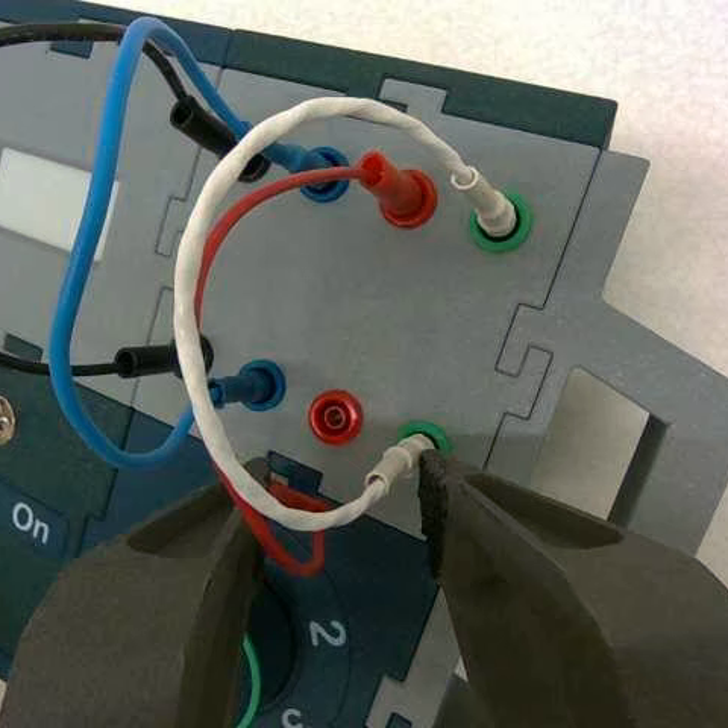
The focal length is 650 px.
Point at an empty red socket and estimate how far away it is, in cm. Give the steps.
Pixel: (335, 416)
Edge pixels: (308, 417), (363, 417)
Size in pixels = 363 - 308 = 55 px
Real size ~ 1.4 cm
Depth = focal length * real size / size in pixels = 650 * 1.4 / 55 = 16.5 cm
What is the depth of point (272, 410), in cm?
17.2
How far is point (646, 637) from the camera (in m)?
0.071
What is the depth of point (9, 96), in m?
0.201
